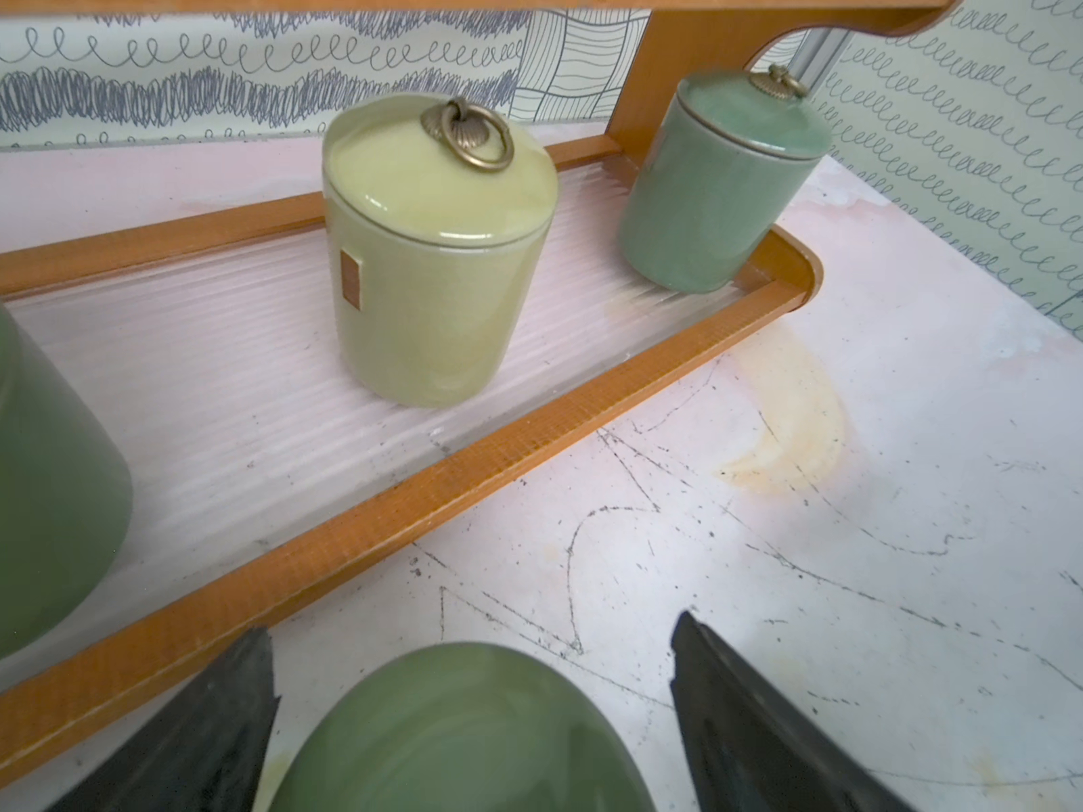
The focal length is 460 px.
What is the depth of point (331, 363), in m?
0.217
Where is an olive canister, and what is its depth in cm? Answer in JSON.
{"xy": [437, 181], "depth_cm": 13.2}
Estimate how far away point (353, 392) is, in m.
0.210
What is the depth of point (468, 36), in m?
0.359
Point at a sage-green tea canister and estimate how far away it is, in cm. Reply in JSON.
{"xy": [744, 139], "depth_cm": 21.0}
